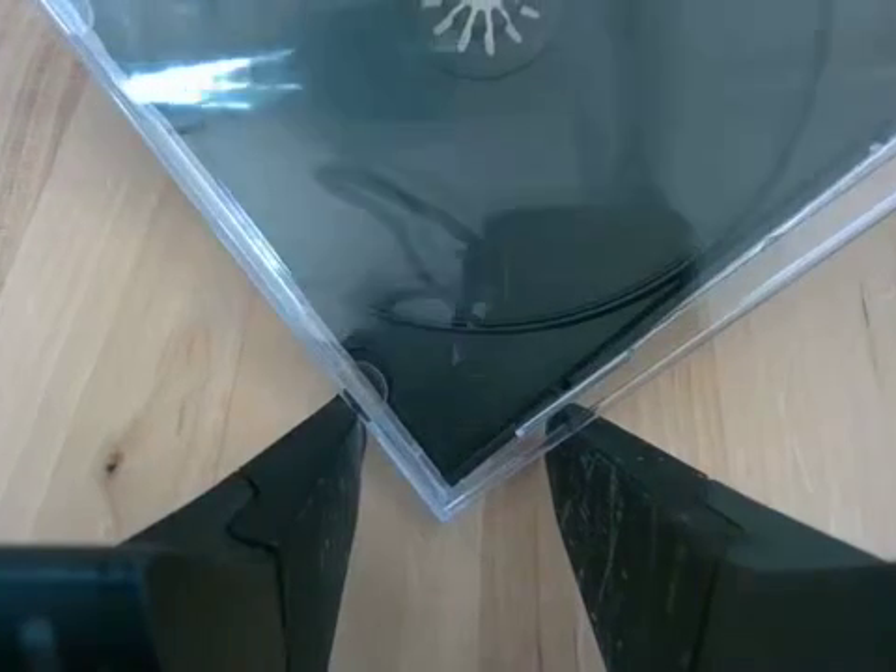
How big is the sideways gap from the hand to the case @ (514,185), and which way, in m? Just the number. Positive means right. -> 0.011
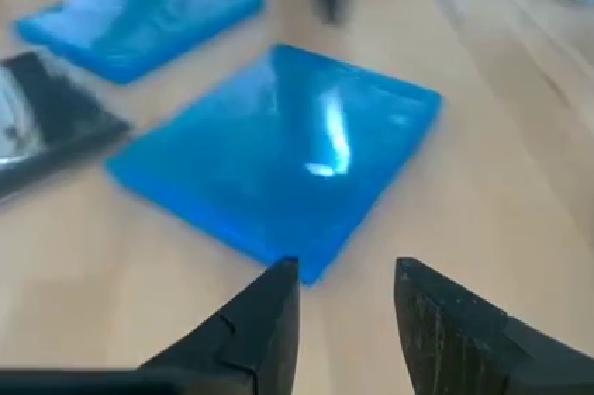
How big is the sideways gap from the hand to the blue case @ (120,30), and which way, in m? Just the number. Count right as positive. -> -0.166
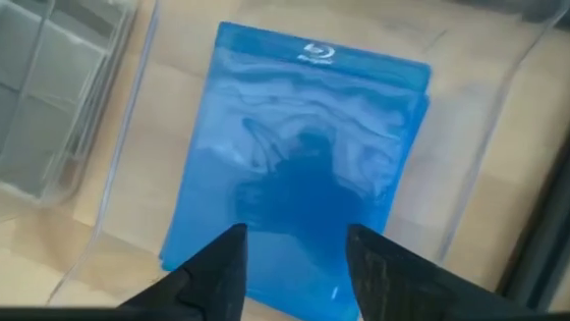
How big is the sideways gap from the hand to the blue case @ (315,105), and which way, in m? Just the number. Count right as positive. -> 0.021
